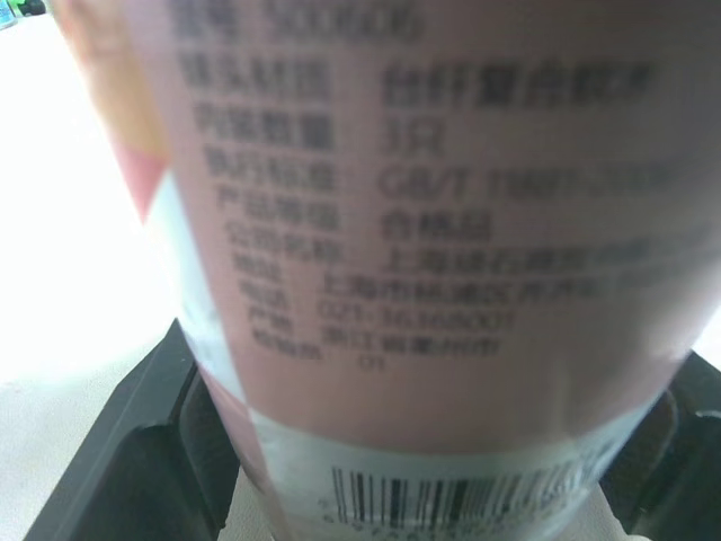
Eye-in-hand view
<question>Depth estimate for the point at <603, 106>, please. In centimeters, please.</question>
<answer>3.4 cm</answer>
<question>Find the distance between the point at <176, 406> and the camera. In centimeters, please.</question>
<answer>5.8 cm</answer>
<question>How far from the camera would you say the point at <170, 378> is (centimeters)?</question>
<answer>6.1 cm</answer>
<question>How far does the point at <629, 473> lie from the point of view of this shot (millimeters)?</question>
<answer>62 mm</answer>
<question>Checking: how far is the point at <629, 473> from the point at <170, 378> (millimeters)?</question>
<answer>66 mm</answer>
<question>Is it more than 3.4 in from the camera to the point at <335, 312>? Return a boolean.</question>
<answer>false</answer>
